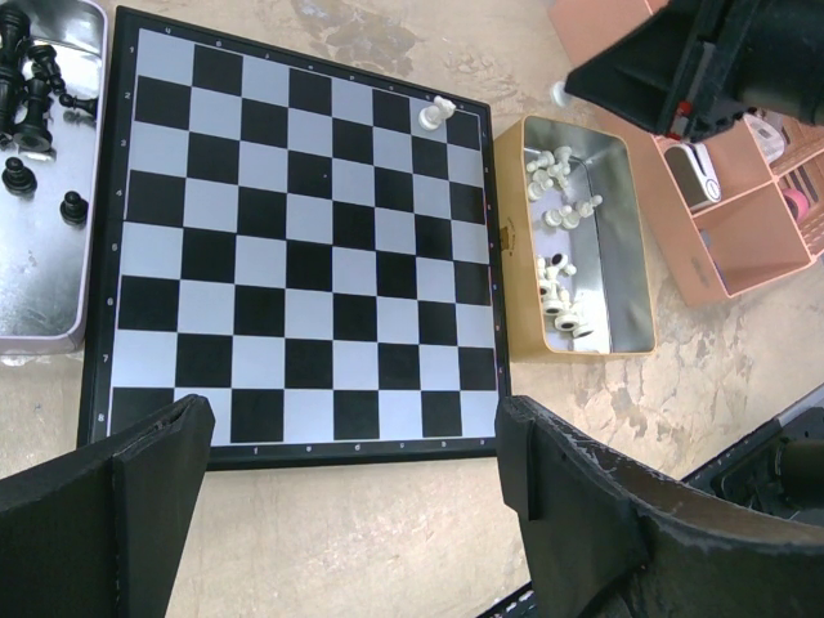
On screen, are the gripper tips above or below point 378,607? The gripper tips appear above point 378,607 in the photo.
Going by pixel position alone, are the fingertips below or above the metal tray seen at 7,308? The fingertips appear below the metal tray seen at 7,308 in the picture.
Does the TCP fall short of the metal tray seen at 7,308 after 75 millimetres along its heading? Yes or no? yes
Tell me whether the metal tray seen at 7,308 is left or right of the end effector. Left, I think.
